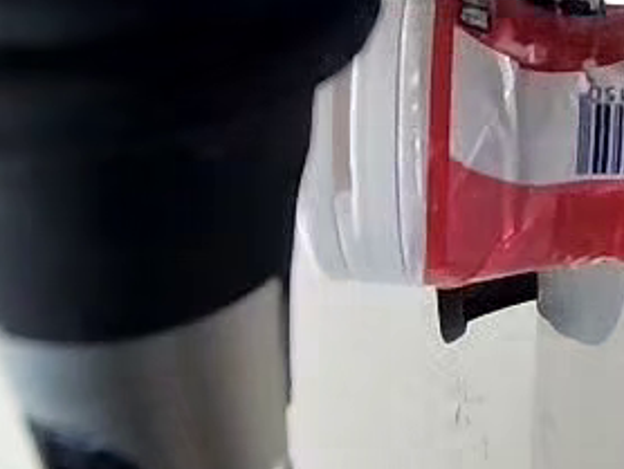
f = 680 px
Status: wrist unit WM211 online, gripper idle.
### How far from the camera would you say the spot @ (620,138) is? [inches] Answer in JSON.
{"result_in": 5.1}

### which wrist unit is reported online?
Wrist unit WM211

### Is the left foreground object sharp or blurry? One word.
Blurry

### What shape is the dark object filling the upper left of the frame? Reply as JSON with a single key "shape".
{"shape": "cylindrical"}

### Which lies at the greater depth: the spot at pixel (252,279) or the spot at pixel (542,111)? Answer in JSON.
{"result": "spot at pixel (542,111)"}

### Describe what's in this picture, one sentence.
A large black and silver object fills the left side up close, with a red and white plastic package bearing a barcode at the upper right against a pale background.

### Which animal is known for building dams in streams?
Beavers are known for building dams in streams.

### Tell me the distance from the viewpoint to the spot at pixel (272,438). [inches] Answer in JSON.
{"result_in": 3.2}

